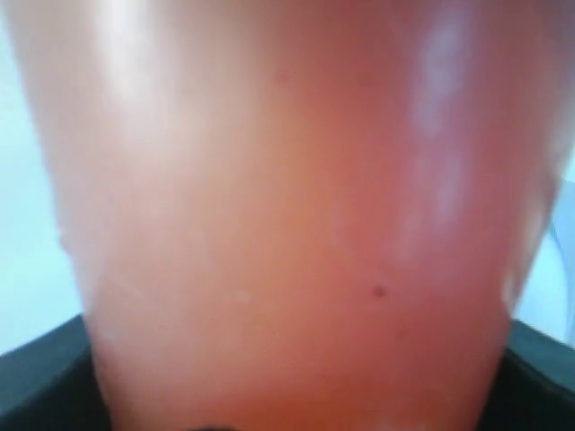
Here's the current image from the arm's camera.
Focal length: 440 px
Let me know the depth of the spot at (514, 417). I need it in centimeters. Number only.
7.6
What's the distance to the spot at (520, 356) from the camera position? I need it in centimeters. Number only.
7.5
How far from the spot at (549, 393) is the spot at (520, 356)? I need it in centimeters. Number only.
0.8
